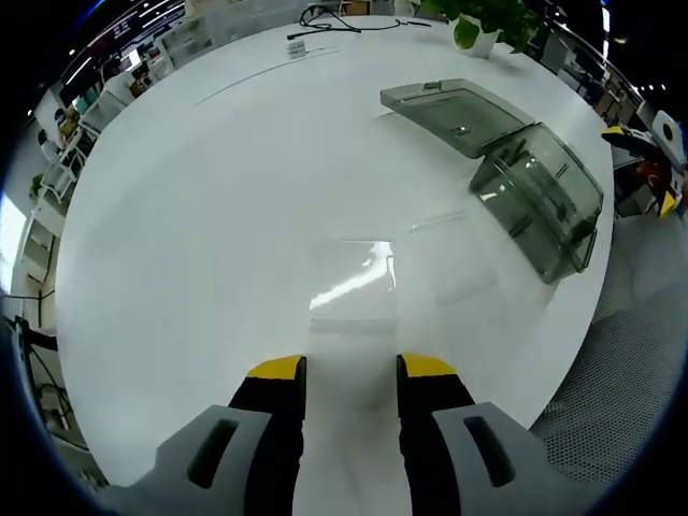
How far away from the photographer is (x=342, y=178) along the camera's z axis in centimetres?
17.4

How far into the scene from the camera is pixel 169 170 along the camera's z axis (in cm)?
19.2

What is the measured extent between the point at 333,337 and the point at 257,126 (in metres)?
0.229

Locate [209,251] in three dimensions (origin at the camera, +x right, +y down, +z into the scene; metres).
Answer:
(-0.109, -0.005, 0.152)

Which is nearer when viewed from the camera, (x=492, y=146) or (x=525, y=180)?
(x=492, y=146)

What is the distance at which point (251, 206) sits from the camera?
0.544 feet

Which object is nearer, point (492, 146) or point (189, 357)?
point (189, 357)

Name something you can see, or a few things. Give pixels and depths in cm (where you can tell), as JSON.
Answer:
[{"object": "plastic box", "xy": [538, 199], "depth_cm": 16.9}, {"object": "clear dividers", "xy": [353, 277]}]

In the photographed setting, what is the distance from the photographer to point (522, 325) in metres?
0.128

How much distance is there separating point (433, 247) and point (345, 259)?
0.062 metres

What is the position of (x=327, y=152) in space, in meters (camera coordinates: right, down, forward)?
(-0.019, -0.094, 0.187)

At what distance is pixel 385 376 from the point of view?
12.1 centimetres

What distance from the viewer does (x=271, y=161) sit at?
0.184 m

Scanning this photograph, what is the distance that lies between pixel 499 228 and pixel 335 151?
0.157 meters

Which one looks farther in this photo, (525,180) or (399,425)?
(525,180)

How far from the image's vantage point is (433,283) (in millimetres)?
142

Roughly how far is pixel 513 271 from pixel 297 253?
0.165m

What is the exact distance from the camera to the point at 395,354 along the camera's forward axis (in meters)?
0.126
